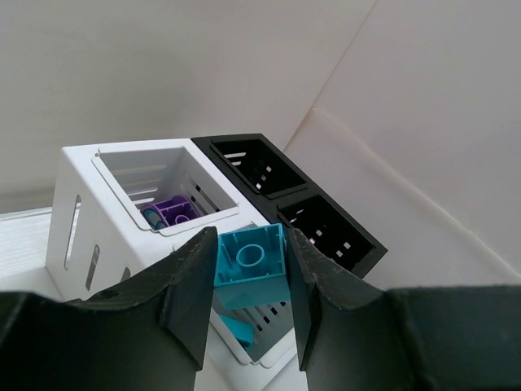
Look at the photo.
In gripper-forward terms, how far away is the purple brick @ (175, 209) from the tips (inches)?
3.1 in
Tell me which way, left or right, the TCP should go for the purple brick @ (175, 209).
left
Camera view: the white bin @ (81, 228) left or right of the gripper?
left
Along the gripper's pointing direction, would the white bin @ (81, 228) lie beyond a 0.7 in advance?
yes
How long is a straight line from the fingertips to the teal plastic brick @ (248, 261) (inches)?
0.5 in
